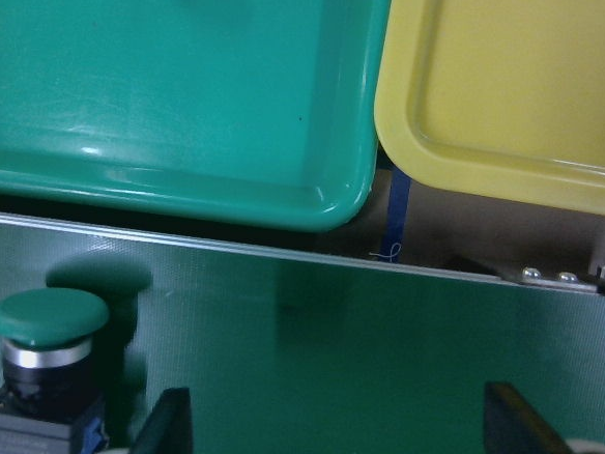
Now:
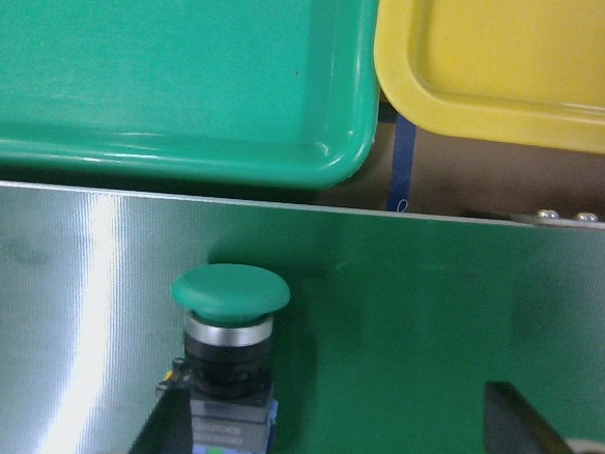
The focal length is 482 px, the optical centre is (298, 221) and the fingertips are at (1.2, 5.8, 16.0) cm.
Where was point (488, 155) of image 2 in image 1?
[480, 206]
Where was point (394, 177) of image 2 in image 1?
[388, 221]
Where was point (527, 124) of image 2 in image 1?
[520, 183]
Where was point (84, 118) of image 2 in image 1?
[94, 152]
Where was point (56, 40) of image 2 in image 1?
[71, 77]
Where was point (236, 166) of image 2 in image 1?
[237, 207]
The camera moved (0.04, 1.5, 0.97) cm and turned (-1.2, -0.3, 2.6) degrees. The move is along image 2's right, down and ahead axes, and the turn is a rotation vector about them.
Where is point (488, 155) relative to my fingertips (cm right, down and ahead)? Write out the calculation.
Same point in image 1: (480, 206)
Lens distortion: small
With the camera's turn undone = (480, 206) rotated by (1.2, 0.3, -2.6) degrees = (482, 188)
Disparity in y = 188 - 155 = 33 px
Pixels from centre = 188 - 221 = -33 px
Depth = (focal length * move down - pixels from centre * move ahead) / disparity = (482 * 1.5 - (-33) * 0.97) / 33 = (723 - (-32.01)) / 33 = 755.01 / 33 = 22.9 cm
Right of the camera = (x - centre x) * depth / focal length = (488 - 298) * 22.9 / 482 = 9.0 cm
Down from the camera = (y - centre y) * depth / focal length = (155 - 221) * 22.9 / 482 = -3.1 cm
From the fingertips = (right, down, depth) - fingertips = (9.0, -3.1, 22.9) - (1.2, 5.8, 16.0) = (7.8, -8.9, 6.9) cm
If I closed now, would that point be between the fingertips? no
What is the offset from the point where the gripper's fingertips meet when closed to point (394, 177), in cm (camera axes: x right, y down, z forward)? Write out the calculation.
Same point in image 1: (388, 221)
Lens distortion: small
With the camera's turn undone = (388, 221) rotated by (1.2, 0.3, -2.6) degrees = (390, 207)
Disparity in y = 207 - 177 = 30 px
Pixels from centre = 207 - 221 = -14 px
Depth = (focal length * move down - pixels from centre * move ahead) / disparity = (482 * 1.5 - (-14) * 0.97) / 30 = (723 - (-13.58)) / 30 = 736.58 / 30 = 24.6 cm
Right of the camera = (x - centre x) * depth / focal length = (394 - 298) * 24.6 / 482 = 4.9 cm
Down from the camera = (y - centre y) * depth / focal length = (177 - 221) * 24.6 / 482 = -2.2 cm
From the fingertips = (right, down, depth) - fingertips = (4.9, -2.2, 24.6) - (1.2, 5.8, 16.0) = (3.7, -8.0, 8.6) cm
If I closed now, would that point be between the fingertips? no
